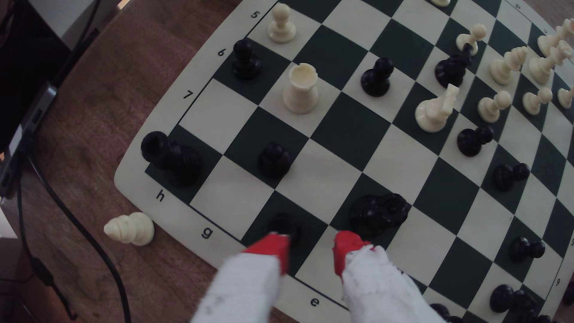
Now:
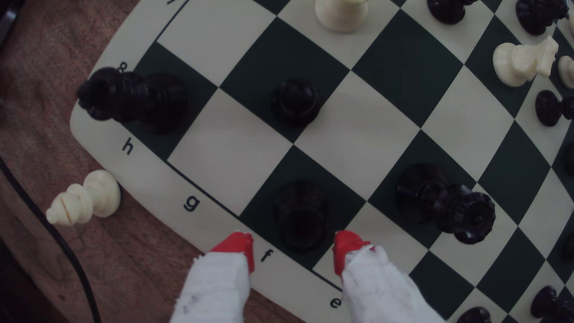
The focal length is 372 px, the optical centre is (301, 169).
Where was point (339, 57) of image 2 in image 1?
[301, 130]
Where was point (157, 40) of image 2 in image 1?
[178, 123]
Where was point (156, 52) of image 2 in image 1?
[178, 131]
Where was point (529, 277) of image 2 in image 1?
[480, 279]
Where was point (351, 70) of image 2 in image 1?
[309, 138]
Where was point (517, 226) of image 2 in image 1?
[456, 236]
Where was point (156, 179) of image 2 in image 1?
[181, 218]
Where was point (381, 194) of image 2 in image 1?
[338, 219]
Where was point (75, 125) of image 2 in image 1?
[118, 180]
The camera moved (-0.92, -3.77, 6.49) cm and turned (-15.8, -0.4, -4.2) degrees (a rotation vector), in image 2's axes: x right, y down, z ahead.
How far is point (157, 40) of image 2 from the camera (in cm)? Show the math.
In image 1: (178, 123)
Lens distortion: too large to triangulate
Estimated depth: about 13.2 cm
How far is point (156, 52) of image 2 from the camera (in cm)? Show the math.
In image 1: (178, 131)
Lens distortion: too large to triangulate
Estimated depth: about 13.3 cm
